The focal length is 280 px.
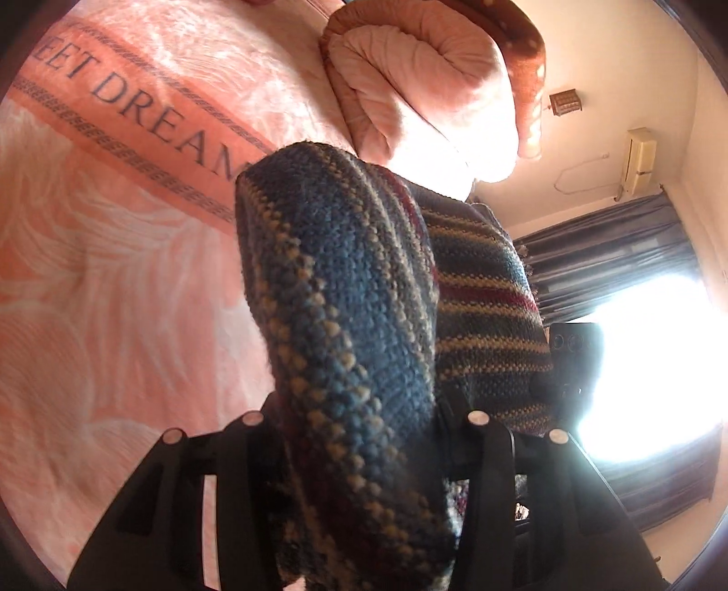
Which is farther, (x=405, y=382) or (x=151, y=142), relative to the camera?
(x=151, y=142)

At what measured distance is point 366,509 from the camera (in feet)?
0.198

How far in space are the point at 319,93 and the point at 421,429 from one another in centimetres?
54.1

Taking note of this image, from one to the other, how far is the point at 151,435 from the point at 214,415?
2.04 inches

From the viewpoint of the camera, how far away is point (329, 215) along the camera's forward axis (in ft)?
0.294

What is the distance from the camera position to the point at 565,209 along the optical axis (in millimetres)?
2323

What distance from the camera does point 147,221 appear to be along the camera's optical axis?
0.148 m

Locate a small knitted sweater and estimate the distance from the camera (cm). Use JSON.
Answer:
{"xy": [346, 291], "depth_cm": 8.4}

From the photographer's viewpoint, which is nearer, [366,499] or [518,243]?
[366,499]

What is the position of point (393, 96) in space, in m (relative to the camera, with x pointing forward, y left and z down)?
(0.401, -0.051, -0.362)

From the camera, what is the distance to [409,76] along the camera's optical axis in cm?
36.6

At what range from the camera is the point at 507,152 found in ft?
1.822

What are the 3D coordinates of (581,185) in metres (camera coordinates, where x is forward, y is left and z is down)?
(1.975, -2.142, -1.119)

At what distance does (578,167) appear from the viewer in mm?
1814

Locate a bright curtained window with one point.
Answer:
(646, 355)

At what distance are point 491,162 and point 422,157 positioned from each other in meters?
0.243

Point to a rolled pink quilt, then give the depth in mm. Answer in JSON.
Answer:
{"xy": [423, 73], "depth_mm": 347}

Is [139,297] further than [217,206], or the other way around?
[217,206]

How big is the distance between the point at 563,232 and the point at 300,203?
3063 mm

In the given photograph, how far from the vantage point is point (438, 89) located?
0.353m
